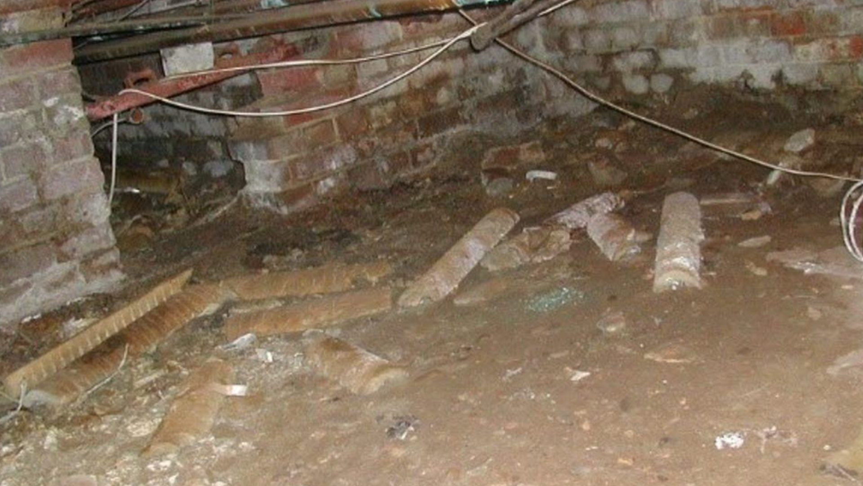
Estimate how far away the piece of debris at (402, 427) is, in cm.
240.2
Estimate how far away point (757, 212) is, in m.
3.393
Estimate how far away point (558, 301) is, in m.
3.012
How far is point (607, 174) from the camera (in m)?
4.117
